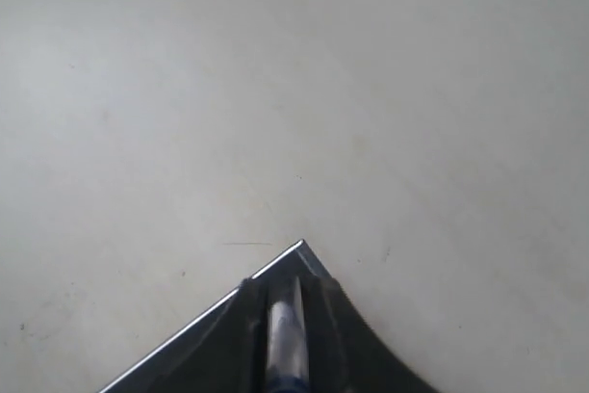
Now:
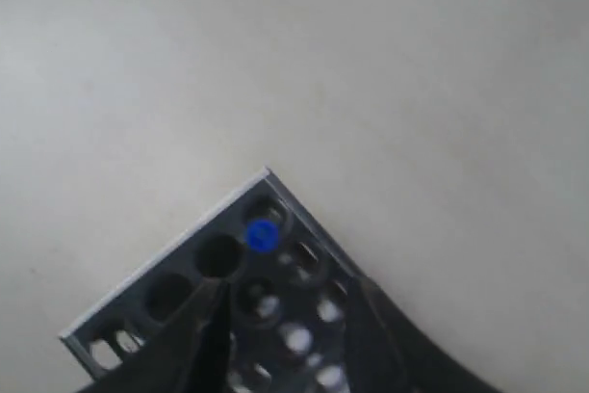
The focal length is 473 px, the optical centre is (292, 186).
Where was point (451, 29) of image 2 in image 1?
[519, 87]
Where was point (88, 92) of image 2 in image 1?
[111, 123]
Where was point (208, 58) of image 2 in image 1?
[246, 96]
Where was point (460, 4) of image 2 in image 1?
[530, 61]
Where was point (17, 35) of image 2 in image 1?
[44, 54]
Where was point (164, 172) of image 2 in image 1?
[184, 219]
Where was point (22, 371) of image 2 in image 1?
out of view
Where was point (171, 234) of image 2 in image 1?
[184, 291]
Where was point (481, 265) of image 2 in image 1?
[542, 364]
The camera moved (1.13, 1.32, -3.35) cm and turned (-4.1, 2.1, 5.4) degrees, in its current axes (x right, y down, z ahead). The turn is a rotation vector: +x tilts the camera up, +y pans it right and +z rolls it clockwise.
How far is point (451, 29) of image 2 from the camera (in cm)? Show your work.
Match in image 1: (519, 87)
Lens distortion: small
Corrected for the turn = (519, 87) rotated by (4.1, -2.1, -5.4) degrees = (490, 33)
Shift in x = 490 - 451 = 39 px
Pixels from centre = 490 - 292 = 198 px
Depth = (focal length * move right - pixels from centre * move ahead) / shift = (473 * 1.13 - 198 * (-3.35)) / 39 = (534.49 - (-663.3)) / 39 = 1197.79 / 39 = 30.7 cm
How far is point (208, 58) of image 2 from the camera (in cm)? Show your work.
Match in image 1: (246, 96)
Lens distortion: small
Corrected for the turn = (246, 96) rotated by (4.1, -2.1, -5.4) degrees = (217, 66)
Shift in x = 217 - 208 = 9 px, too small to triangulate
Depth: about 29.7 cm
